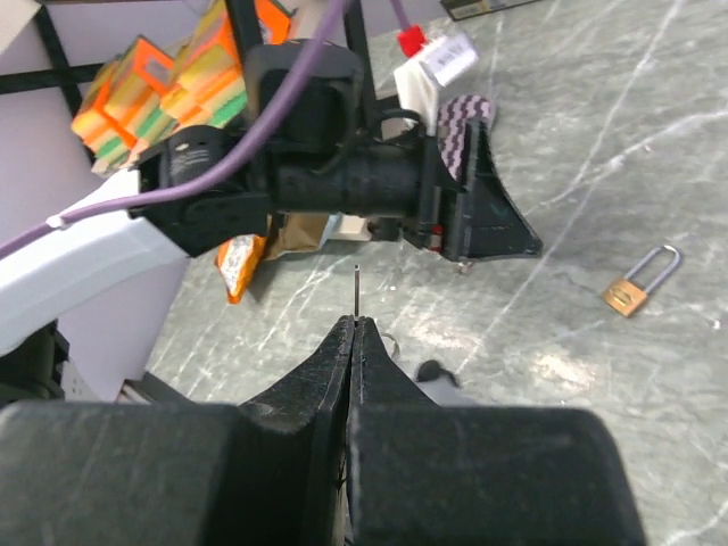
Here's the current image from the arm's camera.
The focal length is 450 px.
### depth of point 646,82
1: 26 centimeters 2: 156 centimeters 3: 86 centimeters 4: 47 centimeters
4

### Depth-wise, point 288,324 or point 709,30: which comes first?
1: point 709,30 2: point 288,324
1

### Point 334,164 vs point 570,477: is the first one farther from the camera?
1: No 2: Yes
2

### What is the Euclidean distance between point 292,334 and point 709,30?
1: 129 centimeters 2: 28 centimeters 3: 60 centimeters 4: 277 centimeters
3

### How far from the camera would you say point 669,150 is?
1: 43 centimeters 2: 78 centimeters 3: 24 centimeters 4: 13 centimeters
1

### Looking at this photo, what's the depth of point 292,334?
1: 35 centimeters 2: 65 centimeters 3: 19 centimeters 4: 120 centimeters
2

